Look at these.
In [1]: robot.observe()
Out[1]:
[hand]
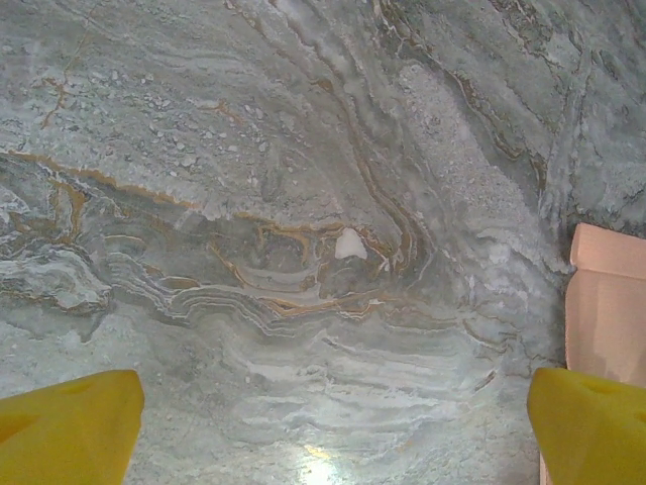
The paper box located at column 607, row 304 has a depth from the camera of 37cm.
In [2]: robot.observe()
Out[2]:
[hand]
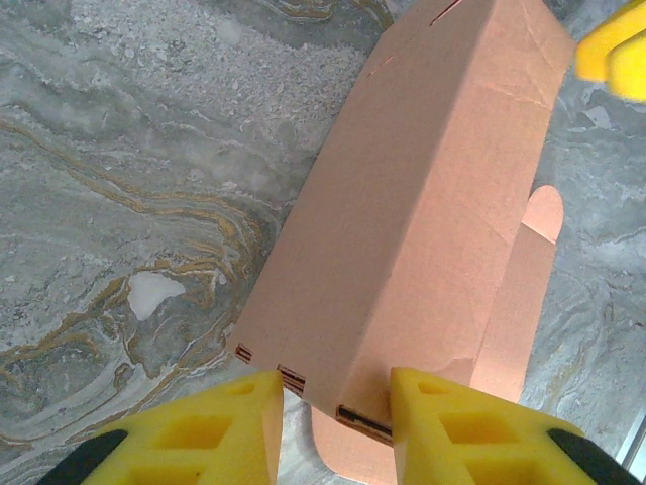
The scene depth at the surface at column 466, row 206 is 11cm.
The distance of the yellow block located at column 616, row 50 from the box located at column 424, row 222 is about 10cm.
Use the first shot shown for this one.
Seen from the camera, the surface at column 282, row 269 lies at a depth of 20cm.
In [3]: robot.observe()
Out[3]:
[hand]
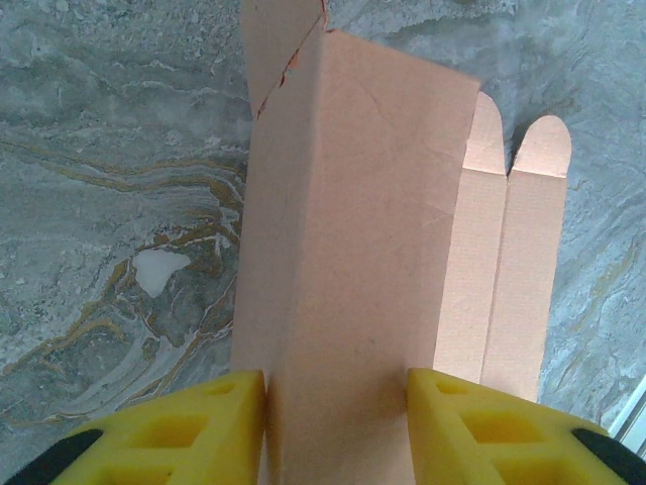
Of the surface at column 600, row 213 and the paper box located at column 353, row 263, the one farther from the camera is the surface at column 600, row 213.
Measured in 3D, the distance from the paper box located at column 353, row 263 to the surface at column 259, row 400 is 4cm.
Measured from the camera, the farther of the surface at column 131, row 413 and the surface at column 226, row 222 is the surface at column 226, row 222.
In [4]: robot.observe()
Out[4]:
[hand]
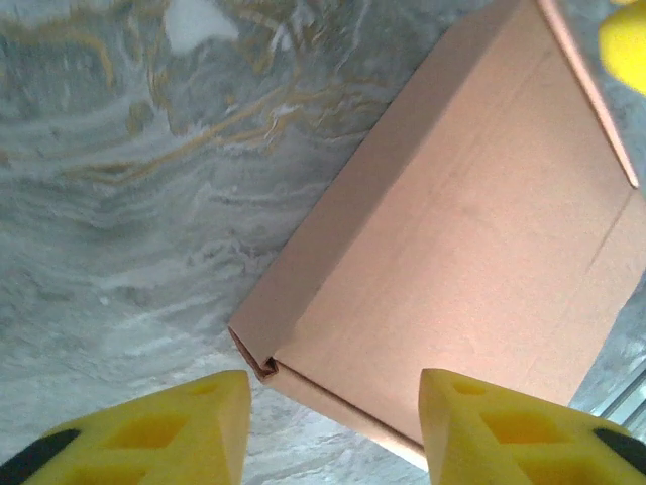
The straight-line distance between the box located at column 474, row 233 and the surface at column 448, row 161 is 3cm.
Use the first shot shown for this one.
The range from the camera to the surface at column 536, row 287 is 32cm.
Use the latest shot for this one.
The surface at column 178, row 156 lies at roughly 12cm from the camera.
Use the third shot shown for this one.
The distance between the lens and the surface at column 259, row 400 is 9cm.
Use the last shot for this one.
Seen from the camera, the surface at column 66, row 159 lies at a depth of 11cm.
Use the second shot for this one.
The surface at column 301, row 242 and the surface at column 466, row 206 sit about 7cm from each other.
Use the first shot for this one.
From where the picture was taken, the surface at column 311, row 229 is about 21cm away.
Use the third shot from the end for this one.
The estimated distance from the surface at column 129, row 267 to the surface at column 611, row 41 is 22cm.
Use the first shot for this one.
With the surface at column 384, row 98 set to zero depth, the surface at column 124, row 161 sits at -8cm.
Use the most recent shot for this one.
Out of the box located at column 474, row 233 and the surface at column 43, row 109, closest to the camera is the surface at column 43, row 109.
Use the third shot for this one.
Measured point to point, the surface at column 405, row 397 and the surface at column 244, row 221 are 10cm apart.
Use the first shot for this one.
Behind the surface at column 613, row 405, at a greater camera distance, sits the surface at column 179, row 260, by 11cm.
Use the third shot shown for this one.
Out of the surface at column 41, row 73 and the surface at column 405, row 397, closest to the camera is the surface at column 405, row 397.
